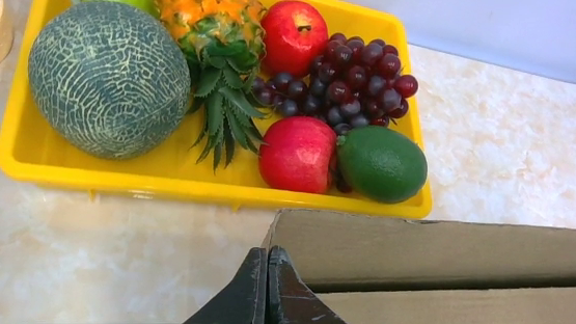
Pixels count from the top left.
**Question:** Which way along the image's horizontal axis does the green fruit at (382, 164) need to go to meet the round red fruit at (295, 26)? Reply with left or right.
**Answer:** Left.

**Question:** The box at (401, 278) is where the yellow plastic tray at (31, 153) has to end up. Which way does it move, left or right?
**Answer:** Right.

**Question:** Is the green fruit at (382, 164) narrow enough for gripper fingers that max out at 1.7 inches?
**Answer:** Nope.

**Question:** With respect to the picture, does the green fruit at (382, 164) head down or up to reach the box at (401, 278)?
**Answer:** Down.

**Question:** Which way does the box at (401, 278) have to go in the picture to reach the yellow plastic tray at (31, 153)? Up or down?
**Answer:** Up.

